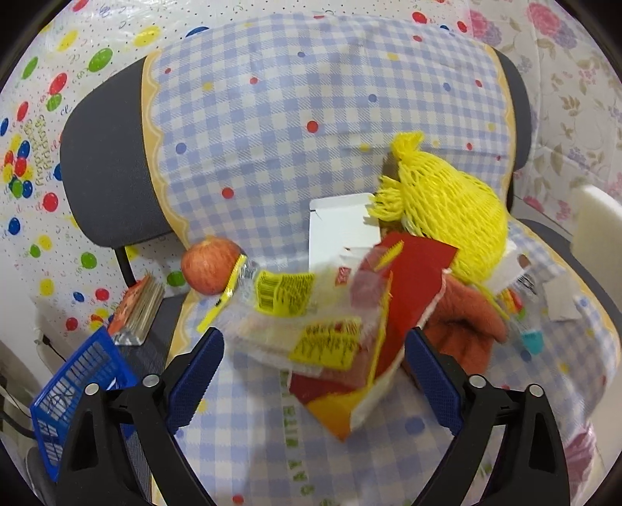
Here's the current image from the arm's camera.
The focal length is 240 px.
* **range to the spot at pixel x=369, y=401 (inches):** 5.3
* **more distant of the spot at pixel x=333, y=270 / the blurry snack wrapper at x=331, y=331:** spot at pixel x=333, y=270
* **distant one of the spot at pixel x=154, y=162, the spot at pixel x=517, y=295:** spot at pixel x=154, y=162
* **camera range to the spot at pixel x=394, y=78 (inches):** 9.0
* **the spot at pixel x=326, y=94 distance from lens (inches):** 8.9
* **the spot at pixel x=482, y=334 distance to camera (inches):** 5.6
* **distance the blurry snack wrapper at x=331, y=331 to the spot at pixel x=333, y=270 (inches):** 2.6
